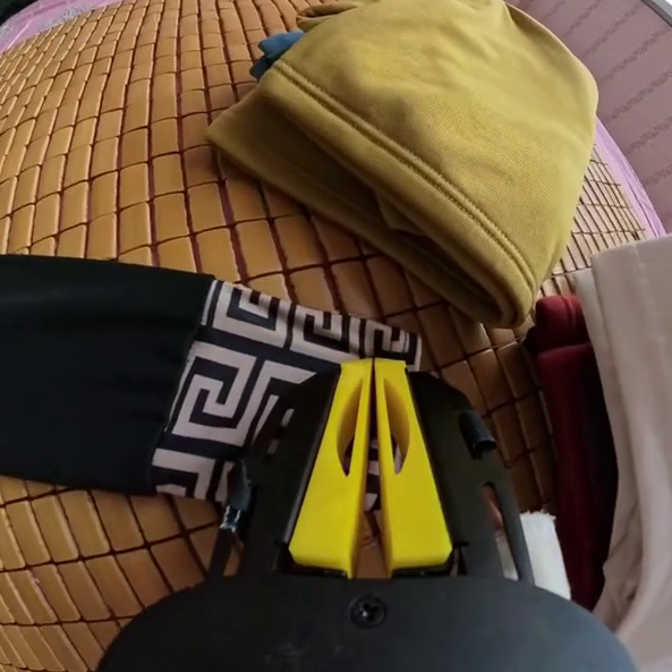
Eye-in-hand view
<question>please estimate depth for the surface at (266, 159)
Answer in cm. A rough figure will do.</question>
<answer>Roughly 19 centimetres.</answer>
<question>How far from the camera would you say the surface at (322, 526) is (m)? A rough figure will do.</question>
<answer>The camera is 0.06 metres from the surface at (322, 526).</answer>
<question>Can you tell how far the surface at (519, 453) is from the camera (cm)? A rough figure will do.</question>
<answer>The depth is 19 centimetres.</answer>
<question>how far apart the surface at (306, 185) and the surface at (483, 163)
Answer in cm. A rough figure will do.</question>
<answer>11 centimetres</answer>
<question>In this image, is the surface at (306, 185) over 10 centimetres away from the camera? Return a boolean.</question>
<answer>True</answer>
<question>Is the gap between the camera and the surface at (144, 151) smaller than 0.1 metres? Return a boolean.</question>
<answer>False</answer>
